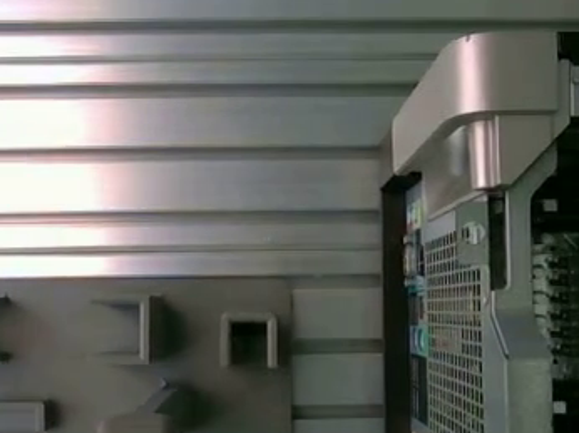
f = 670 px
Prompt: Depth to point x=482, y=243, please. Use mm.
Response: 257

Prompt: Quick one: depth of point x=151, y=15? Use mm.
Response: 426

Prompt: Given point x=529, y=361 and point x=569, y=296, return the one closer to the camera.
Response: point x=529, y=361

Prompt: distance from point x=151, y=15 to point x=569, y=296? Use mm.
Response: 305

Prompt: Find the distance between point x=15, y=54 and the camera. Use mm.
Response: 419

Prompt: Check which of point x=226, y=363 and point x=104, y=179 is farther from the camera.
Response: point x=104, y=179

